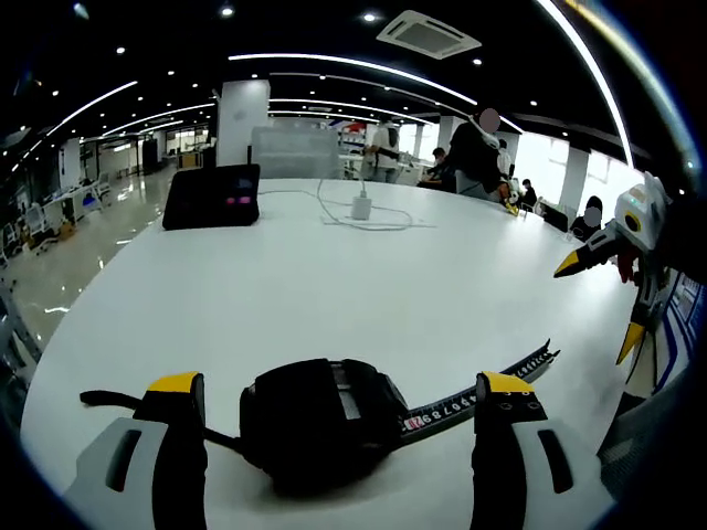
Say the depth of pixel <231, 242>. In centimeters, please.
About 39.3 cm.
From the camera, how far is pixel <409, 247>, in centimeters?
About 45.2 cm.
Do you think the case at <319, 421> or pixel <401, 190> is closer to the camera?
The case at <319, 421>.
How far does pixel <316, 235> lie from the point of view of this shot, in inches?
About 17.9 in.
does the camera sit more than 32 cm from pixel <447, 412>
No.
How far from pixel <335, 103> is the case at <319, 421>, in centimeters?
About 690.5 cm.
